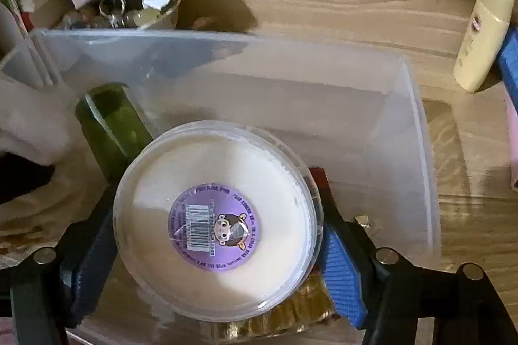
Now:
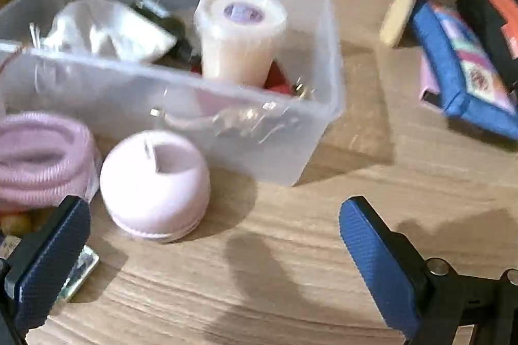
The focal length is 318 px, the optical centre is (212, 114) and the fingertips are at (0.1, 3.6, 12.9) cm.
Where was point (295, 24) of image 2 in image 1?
[354, 96]
